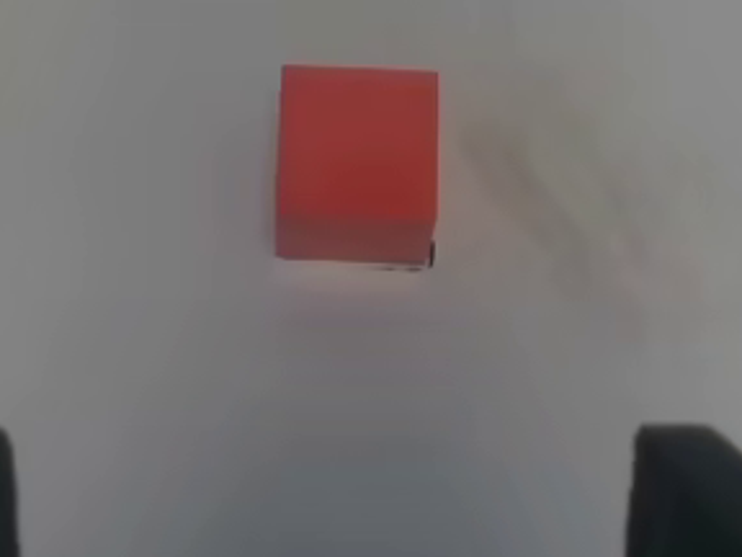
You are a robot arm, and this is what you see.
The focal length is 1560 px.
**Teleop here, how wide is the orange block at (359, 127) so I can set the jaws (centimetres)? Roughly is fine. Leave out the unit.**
4

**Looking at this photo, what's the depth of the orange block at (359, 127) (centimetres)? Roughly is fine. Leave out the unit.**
38

